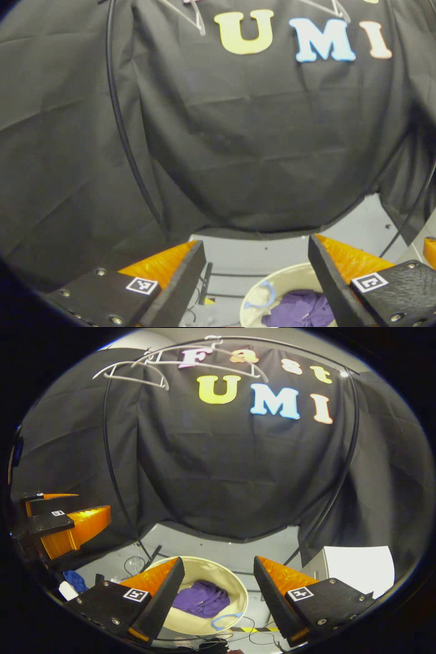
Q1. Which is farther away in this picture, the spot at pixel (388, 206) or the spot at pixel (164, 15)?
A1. The spot at pixel (388, 206).

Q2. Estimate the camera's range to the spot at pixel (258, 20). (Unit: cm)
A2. ~77.9 cm.

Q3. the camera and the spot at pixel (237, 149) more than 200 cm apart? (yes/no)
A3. No.

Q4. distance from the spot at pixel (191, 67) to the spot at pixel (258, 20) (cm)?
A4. ~46.8 cm.

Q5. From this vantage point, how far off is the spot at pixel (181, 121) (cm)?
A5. ~100.9 cm.

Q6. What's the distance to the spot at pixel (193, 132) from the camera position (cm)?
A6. ~102.0 cm.

